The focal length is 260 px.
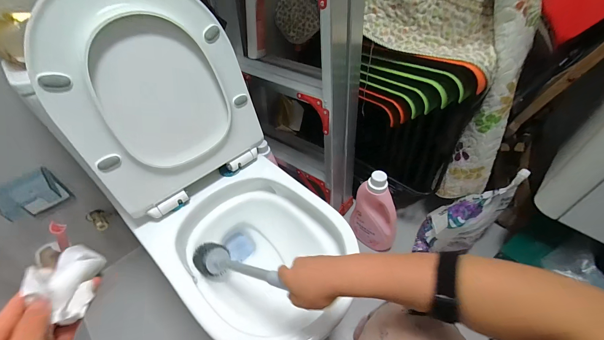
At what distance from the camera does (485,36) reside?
64.1cm

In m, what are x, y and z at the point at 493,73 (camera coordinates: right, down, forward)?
(0.451, -0.227, 0.619)

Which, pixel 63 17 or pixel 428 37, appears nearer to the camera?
pixel 63 17

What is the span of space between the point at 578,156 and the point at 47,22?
1088 millimetres

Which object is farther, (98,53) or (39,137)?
(39,137)

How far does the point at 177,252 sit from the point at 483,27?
890 mm

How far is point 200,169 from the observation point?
2.096ft

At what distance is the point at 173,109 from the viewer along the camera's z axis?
565 millimetres

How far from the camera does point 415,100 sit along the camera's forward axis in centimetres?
74.1

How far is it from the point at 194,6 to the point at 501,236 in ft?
4.079

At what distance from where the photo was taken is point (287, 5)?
2.830 feet

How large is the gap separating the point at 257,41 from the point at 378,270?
74.0cm

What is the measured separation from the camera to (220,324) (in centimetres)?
46.3

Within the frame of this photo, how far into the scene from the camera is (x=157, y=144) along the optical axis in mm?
559

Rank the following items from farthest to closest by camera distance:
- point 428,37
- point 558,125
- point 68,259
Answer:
point 558,125, point 428,37, point 68,259

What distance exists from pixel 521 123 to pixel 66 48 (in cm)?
113.0

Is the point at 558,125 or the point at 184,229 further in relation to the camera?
the point at 558,125

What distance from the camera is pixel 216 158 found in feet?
2.155

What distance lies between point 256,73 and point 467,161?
69.9cm

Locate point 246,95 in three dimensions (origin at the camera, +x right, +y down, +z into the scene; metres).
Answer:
(-0.138, -0.185, 0.652)

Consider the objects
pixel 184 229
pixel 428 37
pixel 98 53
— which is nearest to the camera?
pixel 98 53

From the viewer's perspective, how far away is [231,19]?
764 mm

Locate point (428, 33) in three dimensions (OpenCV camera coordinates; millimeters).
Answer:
(330, -356, 685)
